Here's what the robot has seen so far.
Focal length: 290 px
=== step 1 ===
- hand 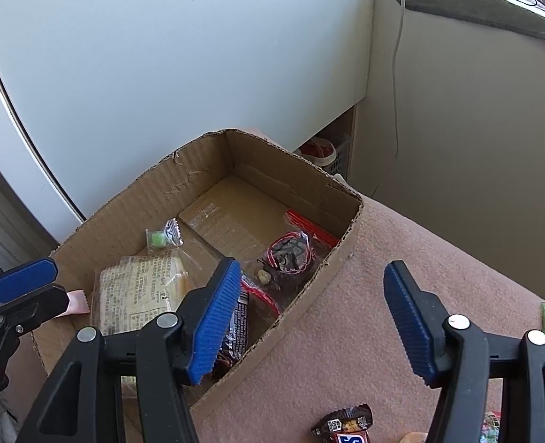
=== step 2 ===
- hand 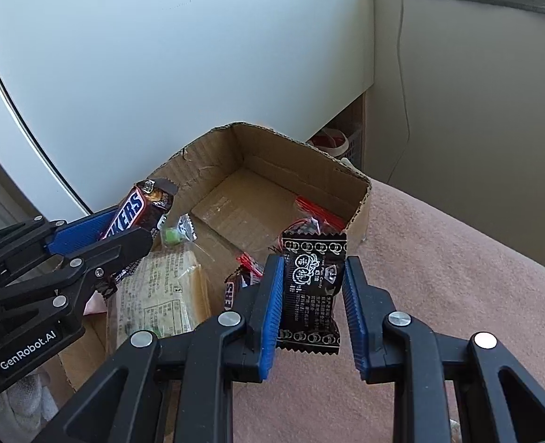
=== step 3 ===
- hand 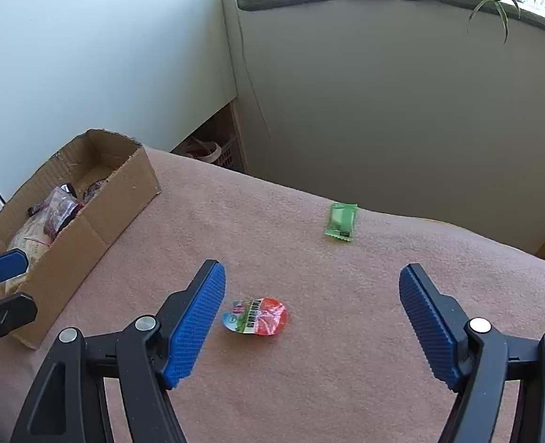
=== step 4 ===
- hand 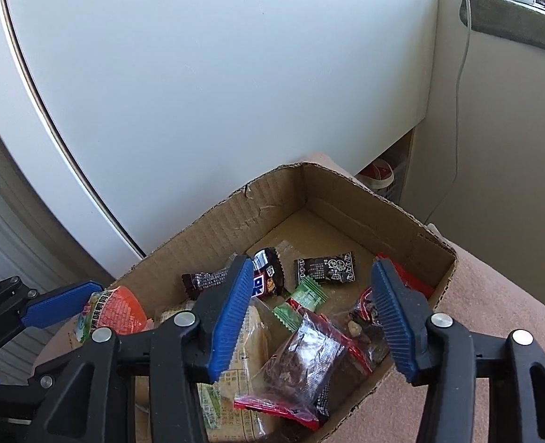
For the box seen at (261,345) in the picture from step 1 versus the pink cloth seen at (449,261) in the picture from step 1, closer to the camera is the box.
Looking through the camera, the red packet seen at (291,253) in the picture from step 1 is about 20.9 centimetres away.
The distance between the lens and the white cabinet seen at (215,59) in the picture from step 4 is 22.5 centimetres.
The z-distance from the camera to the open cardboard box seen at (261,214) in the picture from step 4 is 26.5 centimetres.
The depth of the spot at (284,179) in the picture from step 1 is 26.0 centimetres.
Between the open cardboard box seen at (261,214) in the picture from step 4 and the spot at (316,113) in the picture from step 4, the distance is 16.8 centimetres.
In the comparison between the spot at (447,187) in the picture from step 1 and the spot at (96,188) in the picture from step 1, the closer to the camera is the spot at (96,188) in the picture from step 1.
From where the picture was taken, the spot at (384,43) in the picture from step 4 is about 34.6 centimetres away.
